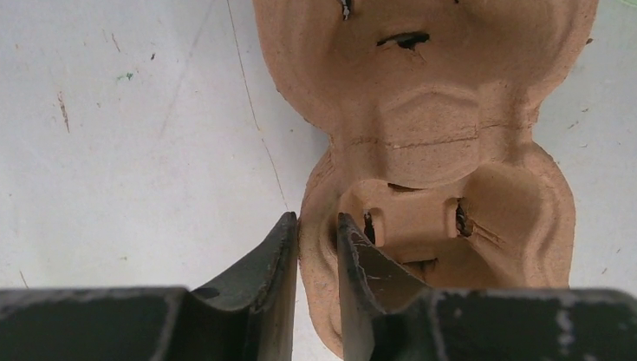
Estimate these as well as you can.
<question>If you stretched a string from point (46, 197) straight to point (386, 284), how long would it be?</question>
<answer>Approx. 25.3 cm</answer>
<question>How far from the camera would you say point (269, 352) is?</question>
<answer>Approx. 6.1 cm</answer>
<question>How far back from the lens is point (46, 197)?</question>
<answer>Approx. 24.3 cm</answer>
<question>Distance of point (34, 203) from the lens?</question>
<answer>Approx. 24.6 cm</answer>
<question>Depth of point (386, 284) from the viewer?</question>
<answer>Approx. 7.9 cm</answer>
<question>Distance of point (148, 97) relative to point (549, 244)?</question>
<answer>Approx. 20.8 cm</answer>
<question>Please report the distance between the lens and point (407, 88).</question>
<answer>Approx. 11.8 cm</answer>
<question>How far into the scene is point (148, 97), counting from the camera?</question>
<answer>Approx. 21.2 cm</answer>
